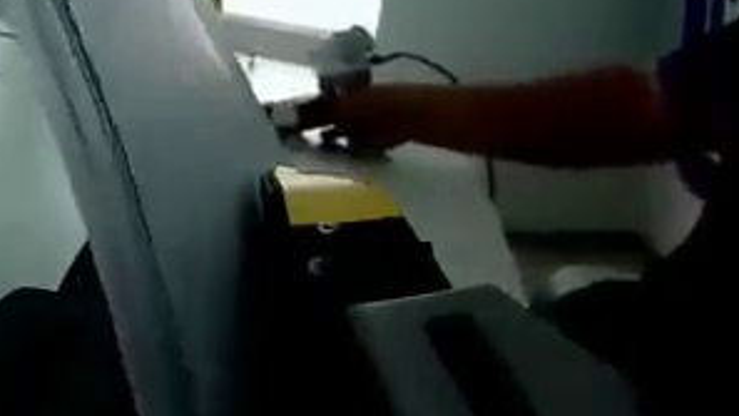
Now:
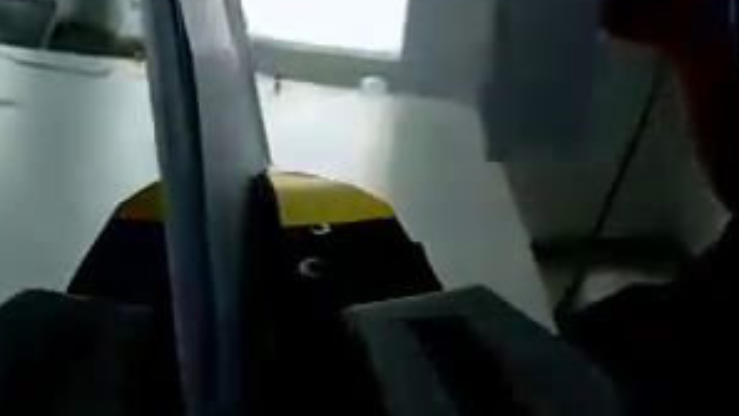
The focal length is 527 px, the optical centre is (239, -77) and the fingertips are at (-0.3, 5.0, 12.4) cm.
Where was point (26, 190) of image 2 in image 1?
[5, 164]
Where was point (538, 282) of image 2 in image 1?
[516, 276]
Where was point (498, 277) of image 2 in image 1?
[491, 273]
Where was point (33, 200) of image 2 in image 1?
[13, 174]
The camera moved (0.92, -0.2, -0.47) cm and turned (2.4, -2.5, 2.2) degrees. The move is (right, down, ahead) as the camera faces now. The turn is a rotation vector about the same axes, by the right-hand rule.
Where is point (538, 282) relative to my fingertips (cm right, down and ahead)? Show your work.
Match in image 1: (516, 276)
Lens distortion: too large to triangulate
Estimated depth ≈ 21.8 cm
Right of the camera ≈ 17.7 cm
Down from the camera ≈ 21.2 cm
From the fingertips = (right, down, depth) − fingertips = (17.7, 21.2, 21.8) − (-0.3, 5.0, 12.4) = (18.0, 16.2, 9.4) cm
Between the fingers? no
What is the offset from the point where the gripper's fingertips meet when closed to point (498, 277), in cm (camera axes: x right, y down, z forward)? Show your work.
Match in image 1: (491, 273)
Lens distortion: too large to triangulate
Estimated depth ≈ 23.4 cm
Right of the camera ≈ 15.6 cm
Down from the camera ≈ 21.3 cm
From the fingertips = (right, down, depth) − fingertips = (15.6, 21.3, 23.4) − (-0.3, 5.0, 12.4) = (15.9, 16.3, 11.0) cm
Between the fingers? no
